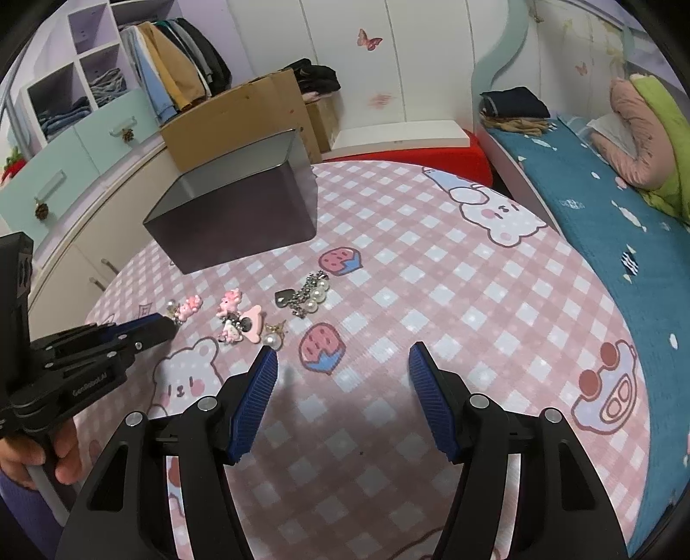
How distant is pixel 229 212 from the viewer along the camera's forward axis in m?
0.184

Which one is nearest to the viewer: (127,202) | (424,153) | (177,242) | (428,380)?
(428,380)

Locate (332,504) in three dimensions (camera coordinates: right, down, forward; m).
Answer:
(-0.004, 0.100, 0.093)

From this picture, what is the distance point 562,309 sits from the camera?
12.0 centimetres

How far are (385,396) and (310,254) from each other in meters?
0.120

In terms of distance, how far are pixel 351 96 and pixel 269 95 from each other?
2.386ft

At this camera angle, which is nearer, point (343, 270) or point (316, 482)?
point (316, 482)

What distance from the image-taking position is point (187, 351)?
0.555 ft

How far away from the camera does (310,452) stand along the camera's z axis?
11.2 centimetres

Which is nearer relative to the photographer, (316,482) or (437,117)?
(316,482)

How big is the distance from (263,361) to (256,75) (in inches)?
61.44

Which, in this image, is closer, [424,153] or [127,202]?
[127,202]

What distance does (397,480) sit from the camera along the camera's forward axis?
9.4cm

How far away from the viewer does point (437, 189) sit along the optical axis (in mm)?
217

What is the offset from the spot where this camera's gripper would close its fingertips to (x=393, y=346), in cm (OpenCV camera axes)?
(2.7, -0.4, 0.9)

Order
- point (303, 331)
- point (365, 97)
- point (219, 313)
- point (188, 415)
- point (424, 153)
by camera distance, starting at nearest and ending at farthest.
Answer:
1. point (188, 415)
2. point (303, 331)
3. point (219, 313)
4. point (424, 153)
5. point (365, 97)

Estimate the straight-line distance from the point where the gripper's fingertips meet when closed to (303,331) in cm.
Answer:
3.9

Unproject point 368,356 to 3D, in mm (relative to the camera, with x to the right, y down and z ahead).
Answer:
(15, 37, 139)

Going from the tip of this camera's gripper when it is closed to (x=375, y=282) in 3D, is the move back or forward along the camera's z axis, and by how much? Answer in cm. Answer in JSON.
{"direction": "forward", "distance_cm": 3.9}

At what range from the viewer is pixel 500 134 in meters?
0.878

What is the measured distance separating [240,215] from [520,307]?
0.201 metres

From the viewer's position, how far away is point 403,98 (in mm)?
1116

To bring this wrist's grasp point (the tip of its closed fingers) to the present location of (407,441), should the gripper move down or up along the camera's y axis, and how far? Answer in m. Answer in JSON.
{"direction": "down", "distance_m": 0.035}

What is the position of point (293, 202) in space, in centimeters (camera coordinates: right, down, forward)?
(-3.4, -6.1, 18.4)

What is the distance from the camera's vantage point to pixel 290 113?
29.96 inches

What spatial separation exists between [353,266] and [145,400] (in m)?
0.190

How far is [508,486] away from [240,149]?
32.9 cm
